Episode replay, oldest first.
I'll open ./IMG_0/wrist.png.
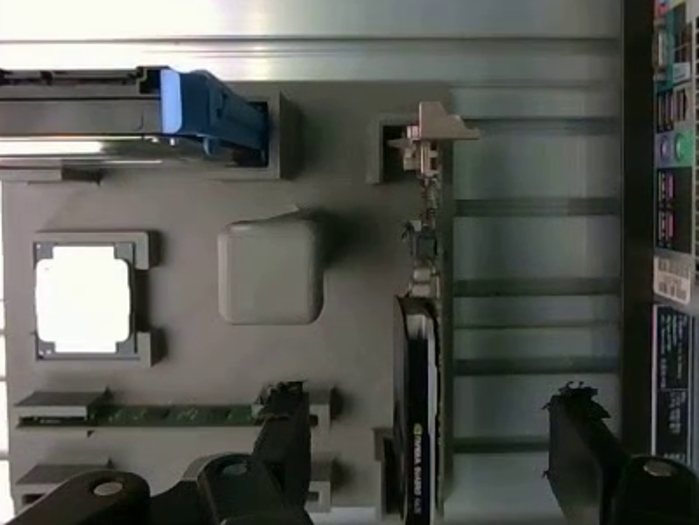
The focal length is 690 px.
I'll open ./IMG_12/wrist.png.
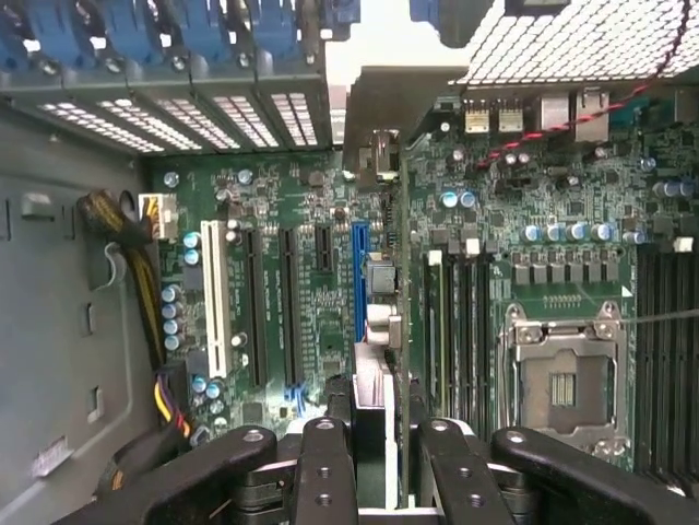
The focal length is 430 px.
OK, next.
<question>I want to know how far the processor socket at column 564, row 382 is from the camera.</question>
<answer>Looking through the camera, the processor socket at column 564, row 382 is about 24.9 cm away.</answer>
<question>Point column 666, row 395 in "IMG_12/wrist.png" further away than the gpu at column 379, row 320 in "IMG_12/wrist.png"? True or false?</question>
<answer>true</answer>
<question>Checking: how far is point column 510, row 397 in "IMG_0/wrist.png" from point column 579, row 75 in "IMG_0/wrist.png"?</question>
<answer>The distance separating point column 510, row 397 in "IMG_0/wrist.png" and point column 579, row 75 in "IMG_0/wrist.png" is roughly 16.3 cm.</answer>
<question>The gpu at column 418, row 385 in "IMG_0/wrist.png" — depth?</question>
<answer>Along the camera's viewing axis, the gpu at column 418, row 385 in "IMG_0/wrist.png" is 26.4 cm out.</answer>
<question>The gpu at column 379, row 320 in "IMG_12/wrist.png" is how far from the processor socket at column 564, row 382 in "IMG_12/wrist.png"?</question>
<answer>Measured in 3D, the distance from the processor socket at column 564, row 382 in "IMG_12/wrist.png" to the gpu at column 379, row 320 in "IMG_12/wrist.png" is 17.6 cm.</answer>
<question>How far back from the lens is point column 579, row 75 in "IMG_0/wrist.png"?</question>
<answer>From where the picture was taken, point column 579, row 75 in "IMG_0/wrist.png" is about 32.5 cm away.</answer>
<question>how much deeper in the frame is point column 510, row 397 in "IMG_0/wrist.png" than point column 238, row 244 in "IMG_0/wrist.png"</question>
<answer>Relative to point column 238, row 244 in "IMG_0/wrist.png", point column 510, row 397 in "IMG_0/wrist.png" is further back by 15.0 cm.</answer>
